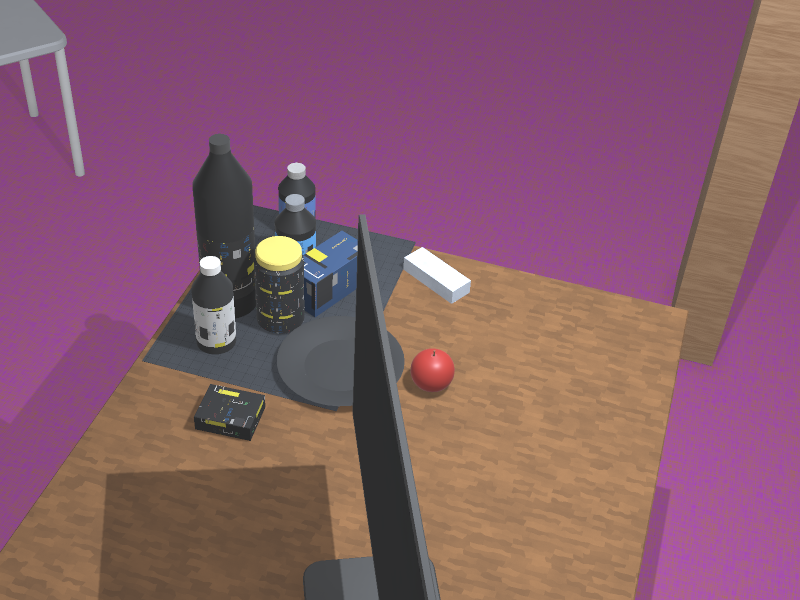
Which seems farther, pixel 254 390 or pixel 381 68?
pixel 381 68

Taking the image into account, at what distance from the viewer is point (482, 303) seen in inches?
73.42

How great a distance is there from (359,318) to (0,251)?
2125 mm

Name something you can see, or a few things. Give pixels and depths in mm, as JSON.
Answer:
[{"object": "box", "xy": [329, 273], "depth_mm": 1791}, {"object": "jar", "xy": [279, 284], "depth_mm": 1712}]

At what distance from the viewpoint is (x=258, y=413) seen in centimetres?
163.5

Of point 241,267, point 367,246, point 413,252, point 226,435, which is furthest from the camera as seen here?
point 413,252

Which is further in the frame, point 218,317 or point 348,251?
point 348,251

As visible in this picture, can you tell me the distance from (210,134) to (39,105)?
0.59 metres

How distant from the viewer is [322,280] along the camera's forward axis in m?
1.78

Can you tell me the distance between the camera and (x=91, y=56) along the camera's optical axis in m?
3.99

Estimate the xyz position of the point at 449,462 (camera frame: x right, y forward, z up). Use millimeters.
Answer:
(70, 1609, -230)

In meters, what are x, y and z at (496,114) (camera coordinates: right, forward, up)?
(0.326, 3.837, 0.627)

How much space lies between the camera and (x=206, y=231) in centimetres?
169.7

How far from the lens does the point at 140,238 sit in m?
3.26

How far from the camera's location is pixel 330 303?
183.3 centimetres

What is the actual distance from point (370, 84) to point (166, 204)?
93.8 centimetres

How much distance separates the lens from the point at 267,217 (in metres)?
2.01

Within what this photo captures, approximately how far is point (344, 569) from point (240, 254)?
1.724ft
